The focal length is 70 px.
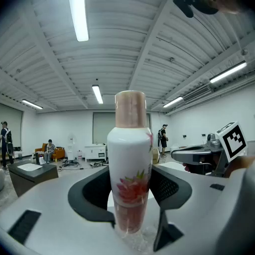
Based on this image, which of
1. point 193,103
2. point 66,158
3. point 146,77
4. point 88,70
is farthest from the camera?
point 66,158

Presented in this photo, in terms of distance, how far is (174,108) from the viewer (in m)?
4.15

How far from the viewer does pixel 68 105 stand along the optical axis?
11.164 ft

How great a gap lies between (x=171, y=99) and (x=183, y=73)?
1707 mm

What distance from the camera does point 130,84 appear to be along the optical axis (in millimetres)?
2070

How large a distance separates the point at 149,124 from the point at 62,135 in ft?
16.65

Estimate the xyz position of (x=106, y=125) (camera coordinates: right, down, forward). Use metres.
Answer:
(-1.147, -0.125, 4.093)

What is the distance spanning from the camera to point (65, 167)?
89.76 inches

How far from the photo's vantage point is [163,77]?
1.89 metres

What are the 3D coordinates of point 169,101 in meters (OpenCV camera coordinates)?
(2.063, -1.310, 3.338)

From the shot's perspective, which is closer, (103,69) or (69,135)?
(103,69)

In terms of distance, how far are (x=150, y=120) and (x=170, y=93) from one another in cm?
206.6

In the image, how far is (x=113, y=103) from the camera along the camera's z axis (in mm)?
3798

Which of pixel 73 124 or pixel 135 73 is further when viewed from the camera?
pixel 73 124

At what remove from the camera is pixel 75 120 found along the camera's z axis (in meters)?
3.69

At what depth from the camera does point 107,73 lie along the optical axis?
5.923 ft

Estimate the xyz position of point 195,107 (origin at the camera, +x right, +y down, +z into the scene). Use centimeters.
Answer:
(334.5, -100.6, 286.8)

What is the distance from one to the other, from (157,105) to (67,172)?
186.79 inches

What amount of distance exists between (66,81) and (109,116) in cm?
274.6

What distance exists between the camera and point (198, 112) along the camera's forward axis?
2.75 metres

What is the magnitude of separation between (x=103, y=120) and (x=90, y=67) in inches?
112.02

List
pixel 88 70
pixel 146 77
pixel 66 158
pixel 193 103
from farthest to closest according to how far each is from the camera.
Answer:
pixel 66 158
pixel 193 103
pixel 146 77
pixel 88 70

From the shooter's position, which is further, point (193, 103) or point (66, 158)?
point (66, 158)
